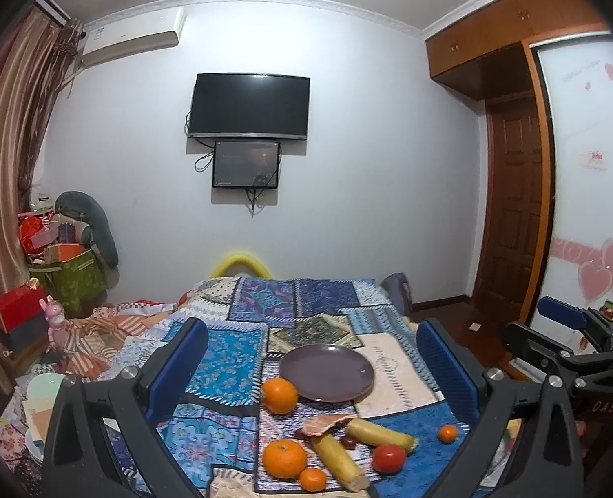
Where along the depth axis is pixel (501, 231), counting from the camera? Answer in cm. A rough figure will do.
170 centimetres.
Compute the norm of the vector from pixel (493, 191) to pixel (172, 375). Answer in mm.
2464 millimetres.
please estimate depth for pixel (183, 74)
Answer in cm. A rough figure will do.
120 centimetres.
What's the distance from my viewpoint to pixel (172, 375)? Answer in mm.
78 millimetres.
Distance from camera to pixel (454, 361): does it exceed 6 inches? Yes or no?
No.
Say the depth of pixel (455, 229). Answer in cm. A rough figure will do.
192 centimetres.
